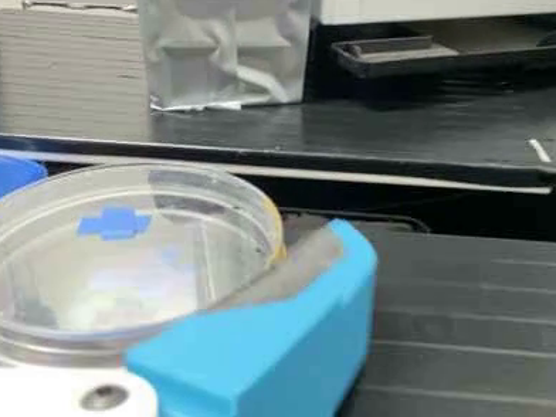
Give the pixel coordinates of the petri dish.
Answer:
[114,258]

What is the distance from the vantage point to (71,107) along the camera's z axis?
0.349 meters

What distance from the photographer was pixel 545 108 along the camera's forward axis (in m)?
0.358

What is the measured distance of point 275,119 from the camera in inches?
13.25

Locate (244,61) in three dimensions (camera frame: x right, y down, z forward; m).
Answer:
(-0.019, -0.082, 0.340)

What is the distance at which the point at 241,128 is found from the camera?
1.071 ft

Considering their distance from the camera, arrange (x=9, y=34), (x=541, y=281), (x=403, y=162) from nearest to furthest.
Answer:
1. (x=541, y=281)
2. (x=403, y=162)
3. (x=9, y=34)

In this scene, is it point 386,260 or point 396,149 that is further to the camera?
point 396,149

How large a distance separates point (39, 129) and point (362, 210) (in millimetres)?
169

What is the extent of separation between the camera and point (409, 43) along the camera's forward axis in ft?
1.241

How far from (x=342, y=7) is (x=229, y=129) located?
0.103 metres

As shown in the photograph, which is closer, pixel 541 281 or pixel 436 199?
pixel 541 281

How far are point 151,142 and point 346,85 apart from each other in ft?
0.452

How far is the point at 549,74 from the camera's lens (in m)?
0.412

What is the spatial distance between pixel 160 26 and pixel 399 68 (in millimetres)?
133

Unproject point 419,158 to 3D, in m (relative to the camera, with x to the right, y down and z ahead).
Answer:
(0.069, -0.025, 0.297)

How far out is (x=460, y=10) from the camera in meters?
0.391

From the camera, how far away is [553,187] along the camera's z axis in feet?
0.955
